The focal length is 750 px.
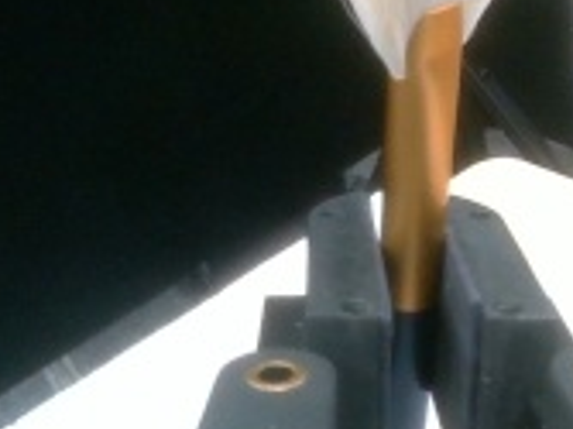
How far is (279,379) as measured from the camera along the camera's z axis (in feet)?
0.24

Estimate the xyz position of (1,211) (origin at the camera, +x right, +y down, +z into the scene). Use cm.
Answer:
(-21.5, -0.3, 57.7)

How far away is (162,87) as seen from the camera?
2.027ft

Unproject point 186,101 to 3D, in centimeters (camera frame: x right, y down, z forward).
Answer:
(-8.2, -9.5, 63.3)

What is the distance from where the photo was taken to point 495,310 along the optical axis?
0.07 m

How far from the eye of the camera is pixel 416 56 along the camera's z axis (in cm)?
8.3

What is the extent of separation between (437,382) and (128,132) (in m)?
0.55

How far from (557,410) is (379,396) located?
0.02m

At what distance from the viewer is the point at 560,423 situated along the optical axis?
0.217 ft

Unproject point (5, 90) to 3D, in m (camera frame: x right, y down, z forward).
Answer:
(-0.204, -0.090, 0.554)

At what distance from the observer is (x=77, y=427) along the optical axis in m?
0.37

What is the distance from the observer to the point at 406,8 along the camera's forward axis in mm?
82

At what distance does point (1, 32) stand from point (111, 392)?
0.962 feet

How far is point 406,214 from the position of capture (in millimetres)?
90

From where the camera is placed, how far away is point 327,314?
0.08 metres
